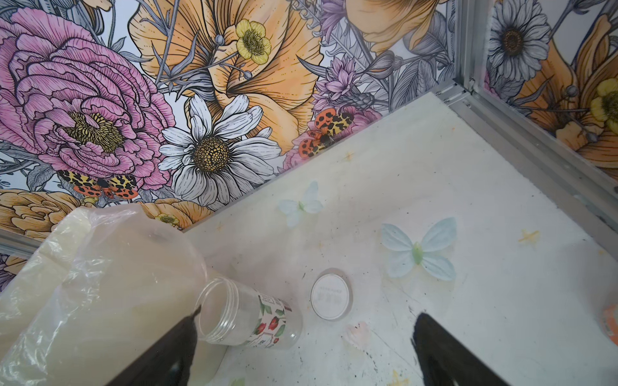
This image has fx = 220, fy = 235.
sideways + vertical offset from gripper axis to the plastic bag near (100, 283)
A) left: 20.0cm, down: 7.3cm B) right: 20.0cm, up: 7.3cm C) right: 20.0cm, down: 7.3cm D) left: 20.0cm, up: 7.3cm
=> A
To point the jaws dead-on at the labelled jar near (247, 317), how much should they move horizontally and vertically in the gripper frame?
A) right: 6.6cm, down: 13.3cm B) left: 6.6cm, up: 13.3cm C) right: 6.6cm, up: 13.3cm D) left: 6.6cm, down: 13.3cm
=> D
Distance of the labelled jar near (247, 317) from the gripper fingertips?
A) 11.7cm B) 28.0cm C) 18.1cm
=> C
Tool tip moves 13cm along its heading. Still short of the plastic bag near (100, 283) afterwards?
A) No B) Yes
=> A
